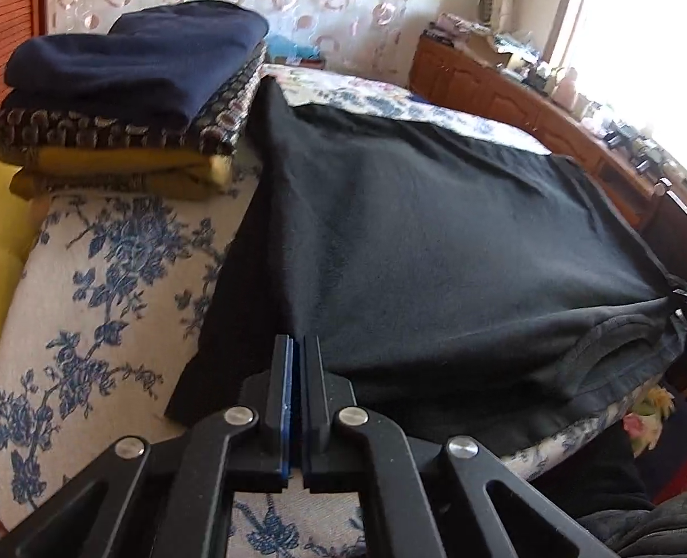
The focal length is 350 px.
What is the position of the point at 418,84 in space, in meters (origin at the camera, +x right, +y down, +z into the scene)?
(0.547, -1.299, 2.083)

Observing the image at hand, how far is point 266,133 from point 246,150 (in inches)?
1.17

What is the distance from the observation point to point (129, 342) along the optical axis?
0.138 m

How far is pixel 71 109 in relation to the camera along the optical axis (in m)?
0.146

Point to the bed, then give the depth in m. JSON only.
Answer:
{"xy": [112, 288], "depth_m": 0.153}

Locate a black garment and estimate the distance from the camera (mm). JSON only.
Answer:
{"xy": [443, 243], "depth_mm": 223}

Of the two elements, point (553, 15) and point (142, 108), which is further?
point (553, 15)

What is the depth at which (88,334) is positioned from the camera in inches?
5.20

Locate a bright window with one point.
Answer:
[672,37]

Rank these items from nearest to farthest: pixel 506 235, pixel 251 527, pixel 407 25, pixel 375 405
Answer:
pixel 251 527 < pixel 375 405 < pixel 506 235 < pixel 407 25

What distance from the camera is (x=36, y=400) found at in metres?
0.101

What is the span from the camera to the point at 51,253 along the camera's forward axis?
151mm

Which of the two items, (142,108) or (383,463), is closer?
(383,463)

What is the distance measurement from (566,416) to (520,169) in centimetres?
31.1

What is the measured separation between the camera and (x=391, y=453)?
66mm

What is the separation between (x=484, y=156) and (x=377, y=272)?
26.1 centimetres

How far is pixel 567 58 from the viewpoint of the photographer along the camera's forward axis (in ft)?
4.758

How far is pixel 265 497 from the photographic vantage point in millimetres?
113

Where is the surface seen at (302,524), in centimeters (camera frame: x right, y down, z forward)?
(-1.2, 9.3, 10.9)

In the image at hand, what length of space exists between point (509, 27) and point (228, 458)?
98.25 inches
